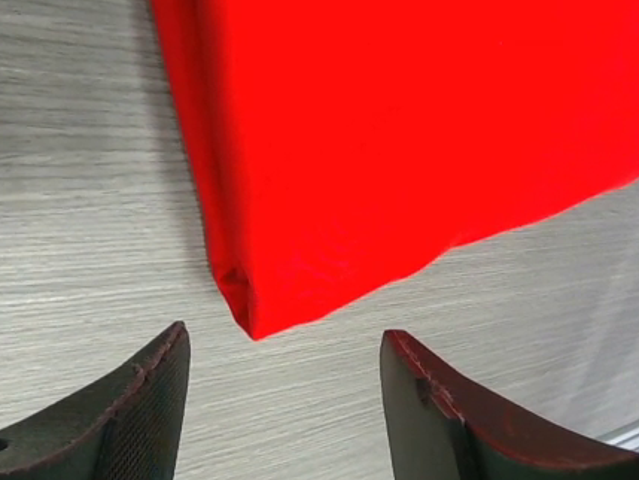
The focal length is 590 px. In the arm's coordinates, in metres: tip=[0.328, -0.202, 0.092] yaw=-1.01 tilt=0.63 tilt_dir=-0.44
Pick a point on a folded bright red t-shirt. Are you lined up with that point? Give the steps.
Folded bright red t-shirt: pixel (450, 82)
Where the gripper would land if lowered vertically: (173, 216)
Error right in the picture ≈ 0.093 m
Error up in the picture ≈ 0.042 m
Picture right, in the arm's axes = (cos(yaw), sin(yaw)) = (cos(-1.01), sin(-1.01)) = (0.532, -0.847)
Picture up, in the arm's axes = (-sin(yaw), cos(yaw)) = (0.847, 0.532)
Move = error right × picture right + error up × picture up = 0.093 × (0.532, -0.847) + 0.042 × (0.847, 0.532) = (0.085, -0.056) m
Goal = tip + move = (0.328, -0.202) + (0.085, -0.056) = (0.413, -0.258) m
Length of the move = √(0.085² + (-0.056)²) = 0.102 m
Lined up (within 0.02 m)? 0.102 ≥ 0.02, so no
